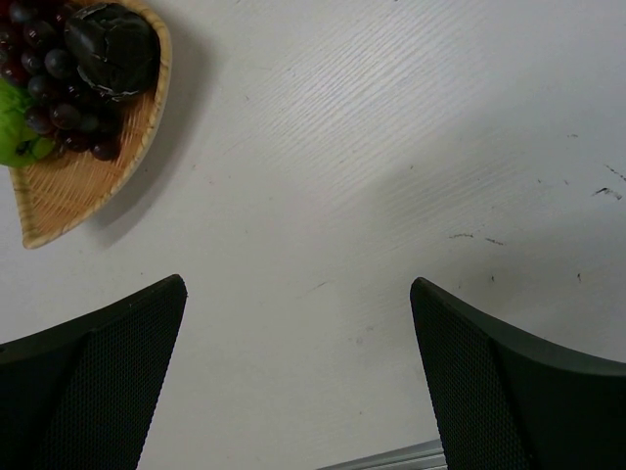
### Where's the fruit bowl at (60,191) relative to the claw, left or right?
For alignment with the fruit bowl at (60,191), the direction of travel is left.

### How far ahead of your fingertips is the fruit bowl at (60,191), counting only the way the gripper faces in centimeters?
To be level with the fruit bowl at (60,191), the gripper must still advance 17.5 centimetres.

